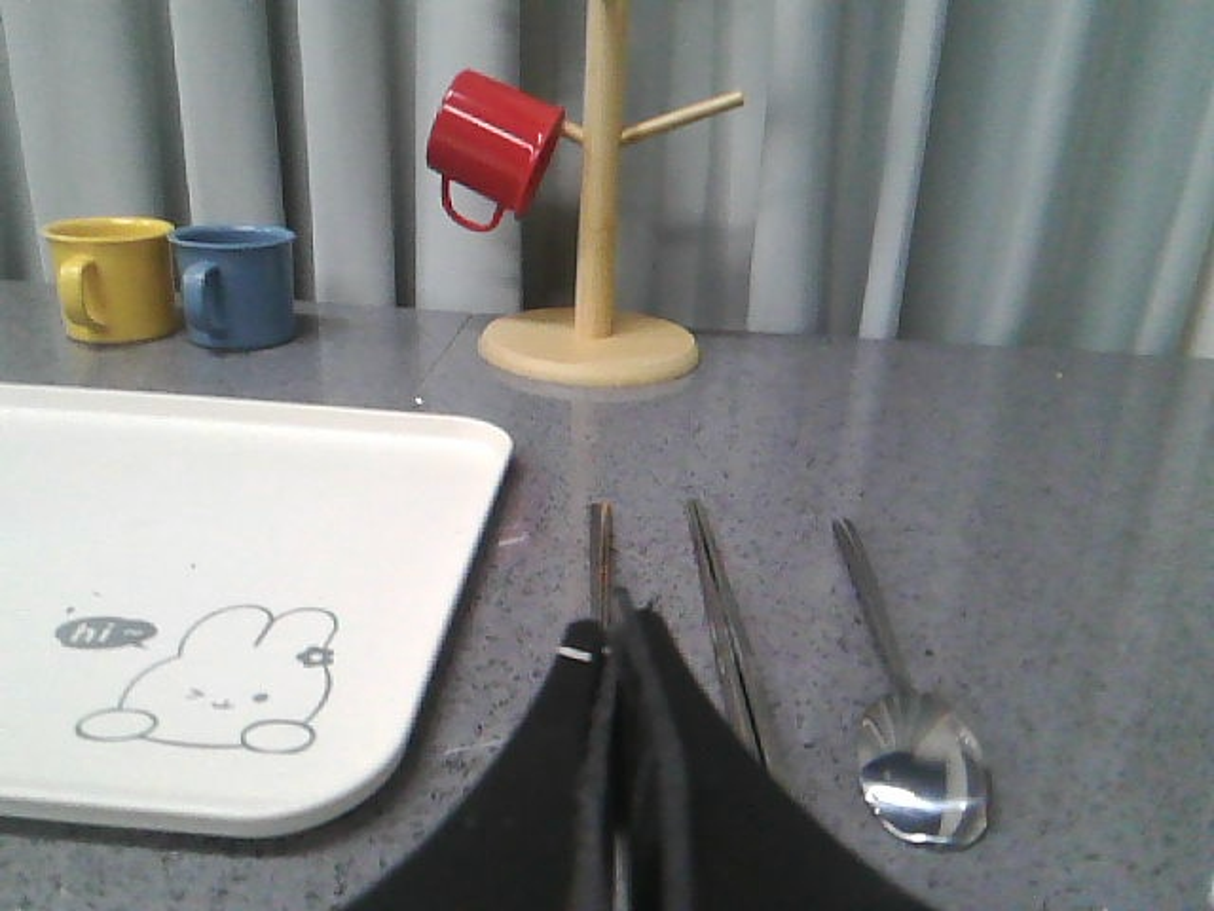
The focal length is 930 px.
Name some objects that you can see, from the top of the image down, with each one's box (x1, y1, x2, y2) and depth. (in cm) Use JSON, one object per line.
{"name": "wooden mug rack", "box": [478, 0, 744, 387], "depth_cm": 61.6}
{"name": "red mug", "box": [427, 70, 565, 232], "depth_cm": 56.5}
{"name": "yellow mug", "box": [42, 216, 180, 344], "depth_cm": 57.4}
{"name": "blue mug", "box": [169, 224, 296, 351], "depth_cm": 57.6}
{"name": "white tray", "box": [0, 383, 510, 837], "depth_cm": 32.1}
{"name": "metal utensil handle", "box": [687, 499, 776, 776], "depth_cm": 28.7}
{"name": "metal utensil handle", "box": [590, 501, 613, 628], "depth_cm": 40.9}
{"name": "silver spoon", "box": [833, 518, 990, 848], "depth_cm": 26.8}
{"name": "metal utensil handle", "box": [833, 518, 912, 693], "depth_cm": 36.5}

